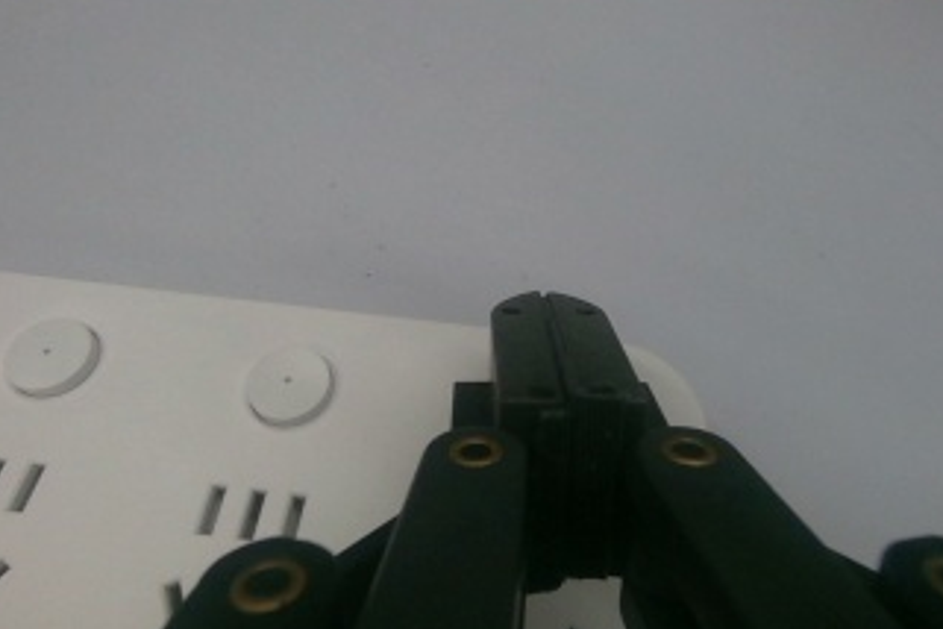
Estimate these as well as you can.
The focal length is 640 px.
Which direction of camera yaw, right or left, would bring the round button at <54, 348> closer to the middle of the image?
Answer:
left
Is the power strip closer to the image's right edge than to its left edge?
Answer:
no
